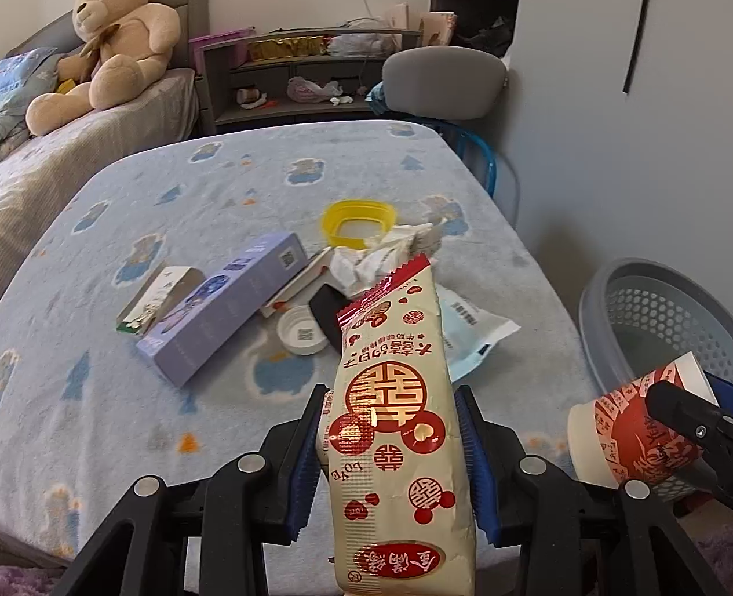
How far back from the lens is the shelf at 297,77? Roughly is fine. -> 122 cm
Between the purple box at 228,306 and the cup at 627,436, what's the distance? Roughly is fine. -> 26 cm
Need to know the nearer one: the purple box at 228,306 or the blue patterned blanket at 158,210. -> The purple box
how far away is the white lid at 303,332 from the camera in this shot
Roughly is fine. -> 26 cm
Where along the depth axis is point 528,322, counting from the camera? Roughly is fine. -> 27 cm
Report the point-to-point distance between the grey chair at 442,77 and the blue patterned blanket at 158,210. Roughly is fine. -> 78 cm
